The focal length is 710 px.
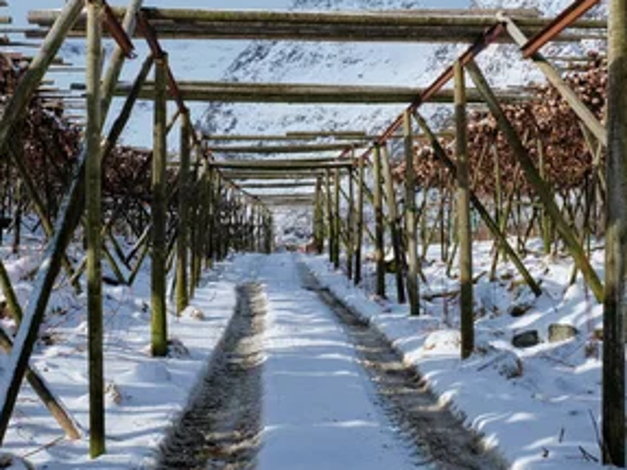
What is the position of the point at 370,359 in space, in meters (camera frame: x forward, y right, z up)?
(8.39, 0.65, -1.41)

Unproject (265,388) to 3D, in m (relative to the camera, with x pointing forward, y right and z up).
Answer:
(6.57, -0.43, -1.36)

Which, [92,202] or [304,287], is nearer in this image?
[92,202]

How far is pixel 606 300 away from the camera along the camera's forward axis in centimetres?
432

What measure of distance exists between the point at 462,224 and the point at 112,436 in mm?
4334

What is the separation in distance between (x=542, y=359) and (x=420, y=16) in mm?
3957

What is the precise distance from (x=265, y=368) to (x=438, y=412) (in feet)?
6.94

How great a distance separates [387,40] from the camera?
22.4 feet

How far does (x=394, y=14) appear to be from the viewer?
6.00 m

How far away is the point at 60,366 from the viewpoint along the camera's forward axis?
660 centimetres

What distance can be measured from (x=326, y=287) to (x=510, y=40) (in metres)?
12.6

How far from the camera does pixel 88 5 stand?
4554 millimetres

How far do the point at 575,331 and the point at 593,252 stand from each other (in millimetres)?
7454

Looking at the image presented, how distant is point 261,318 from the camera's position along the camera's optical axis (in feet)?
40.0

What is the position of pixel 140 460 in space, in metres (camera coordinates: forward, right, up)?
(4.49, -1.05, -1.36)

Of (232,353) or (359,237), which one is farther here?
(359,237)

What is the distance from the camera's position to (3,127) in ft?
11.6

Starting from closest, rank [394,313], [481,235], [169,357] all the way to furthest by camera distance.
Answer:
1. [169,357]
2. [394,313]
3. [481,235]

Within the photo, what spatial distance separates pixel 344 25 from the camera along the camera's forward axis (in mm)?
6490

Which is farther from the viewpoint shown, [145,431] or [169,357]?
[169,357]

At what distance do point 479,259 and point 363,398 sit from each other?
52.4ft

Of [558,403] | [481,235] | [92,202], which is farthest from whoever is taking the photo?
[481,235]

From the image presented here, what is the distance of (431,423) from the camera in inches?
222
